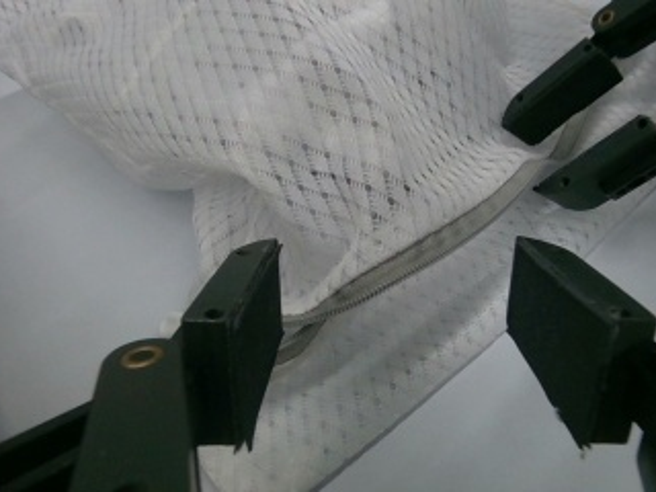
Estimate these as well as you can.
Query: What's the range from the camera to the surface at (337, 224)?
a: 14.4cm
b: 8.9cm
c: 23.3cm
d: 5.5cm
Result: a
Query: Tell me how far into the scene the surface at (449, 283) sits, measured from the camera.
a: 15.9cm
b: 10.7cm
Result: a
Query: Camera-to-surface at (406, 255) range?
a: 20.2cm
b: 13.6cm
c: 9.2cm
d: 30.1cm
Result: b
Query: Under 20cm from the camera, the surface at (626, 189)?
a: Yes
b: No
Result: a
